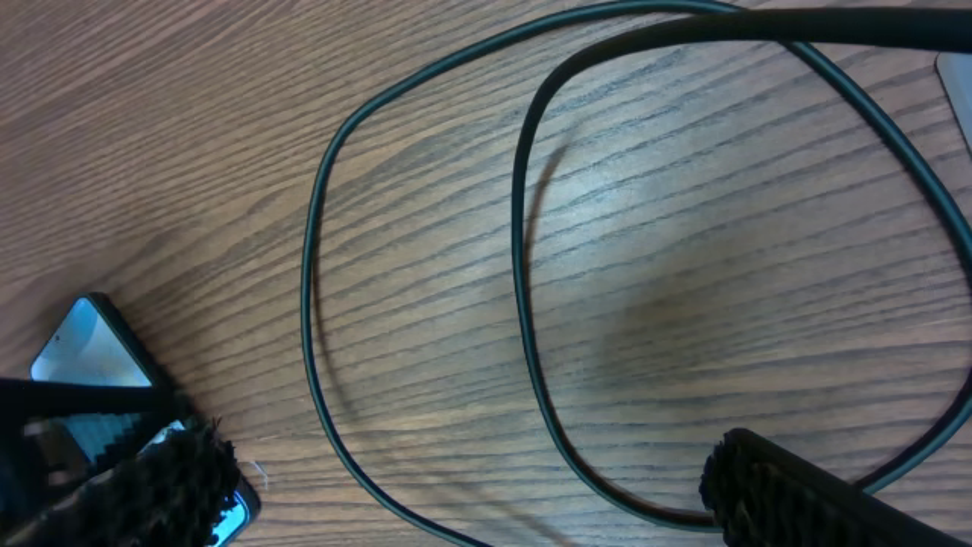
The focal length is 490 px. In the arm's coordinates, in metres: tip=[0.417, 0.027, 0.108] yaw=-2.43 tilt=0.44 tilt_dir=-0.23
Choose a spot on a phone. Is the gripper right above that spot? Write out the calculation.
Phone: at (93, 354)
Going straight down, the gripper lands at: (556, 334)
Error right in the image: about -0.256 m
Error up in the image: about -0.026 m
Image right, in the arm's axes = (cos(yaw), sin(yaw)) = (cos(-2.43), sin(-2.43)) = (-0.757, -0.653)
Image up, in the arm's axes = (-sin(yaw), cos(yaw)) = (0.653, -0.757)
Move = error right * image right + error up * image up = -0.256 * (-0.757, -0.653) + (-0.026) * (0.653, -0.757) = (0.177, 0.187) m
Target = tip + move = (0.417, 0.027) + (0.177, 0.187) = (0.594, 0.214) m
Length of the move = sqrt(0.177^2 + 0.187^2) = 0.257 m
Lined up (within 0.02 m)? 0.257 >= 0.02, so no
